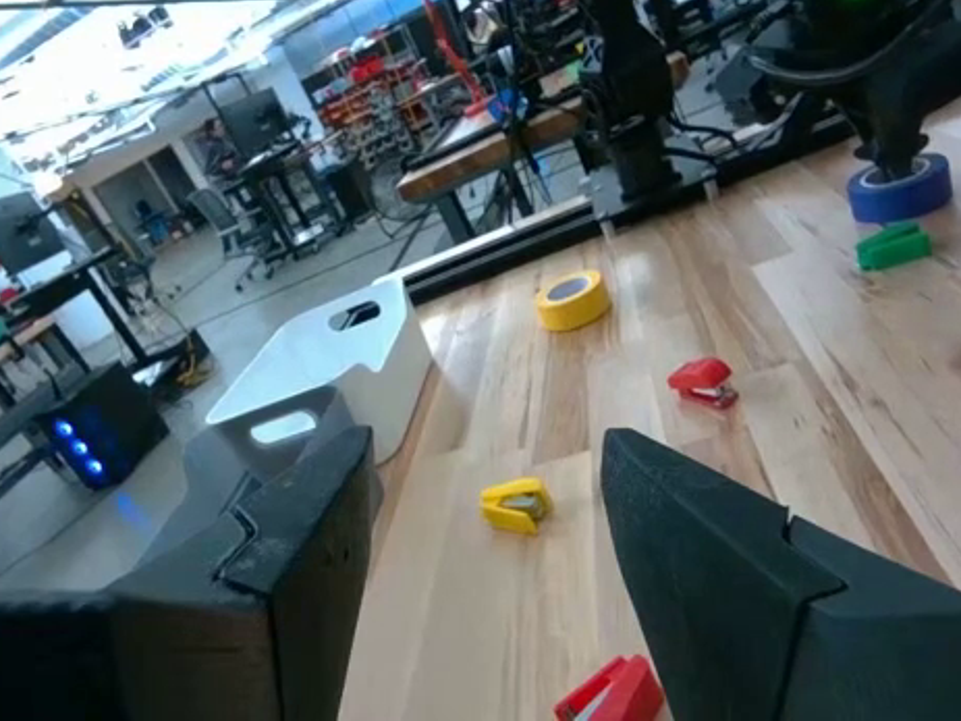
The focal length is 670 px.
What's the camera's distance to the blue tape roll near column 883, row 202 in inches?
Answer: 18.7
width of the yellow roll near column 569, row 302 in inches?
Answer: 2.2
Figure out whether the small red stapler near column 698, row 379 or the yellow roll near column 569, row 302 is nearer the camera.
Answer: small red stapler
